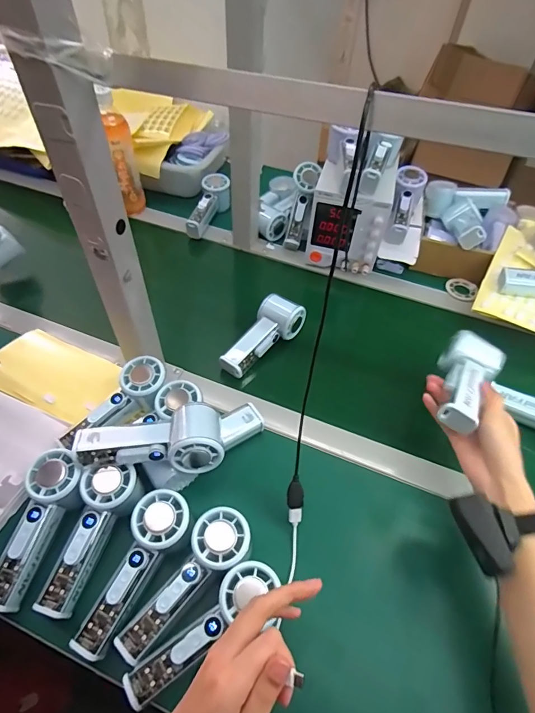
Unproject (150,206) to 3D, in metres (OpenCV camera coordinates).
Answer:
(-0.256, -0.329, 0.874)

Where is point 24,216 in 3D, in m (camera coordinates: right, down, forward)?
(-0.770, -0.443, 1.269)

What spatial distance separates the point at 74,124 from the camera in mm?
311

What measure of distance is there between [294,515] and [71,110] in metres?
0.432

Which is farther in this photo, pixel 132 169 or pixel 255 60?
pixel 132 169

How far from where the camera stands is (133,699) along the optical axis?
1.110ft

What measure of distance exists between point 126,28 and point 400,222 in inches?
31.43

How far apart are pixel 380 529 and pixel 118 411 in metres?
0.352

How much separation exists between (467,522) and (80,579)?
1.241 feet

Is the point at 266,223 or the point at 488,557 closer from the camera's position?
the point at 488,557

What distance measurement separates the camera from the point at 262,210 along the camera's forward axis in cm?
75.4

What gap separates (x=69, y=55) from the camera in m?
0.285

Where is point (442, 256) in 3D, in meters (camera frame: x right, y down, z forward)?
(0.342, -0.196, 0.779)

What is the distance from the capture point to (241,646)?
275 mm

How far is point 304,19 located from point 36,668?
1.757 metres

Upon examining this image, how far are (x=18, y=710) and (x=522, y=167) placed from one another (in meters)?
3.003

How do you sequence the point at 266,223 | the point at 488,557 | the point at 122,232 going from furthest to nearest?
the point at 266,223 → the point at 122,232 → the point at 488,557

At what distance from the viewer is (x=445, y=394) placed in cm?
47.1

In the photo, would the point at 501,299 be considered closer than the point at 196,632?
No

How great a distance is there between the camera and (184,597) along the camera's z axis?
1.256 feet

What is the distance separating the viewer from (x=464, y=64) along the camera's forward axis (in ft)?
6.916

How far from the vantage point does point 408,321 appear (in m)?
0.850

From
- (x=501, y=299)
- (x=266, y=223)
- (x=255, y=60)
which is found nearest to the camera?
(x=255, y=60)
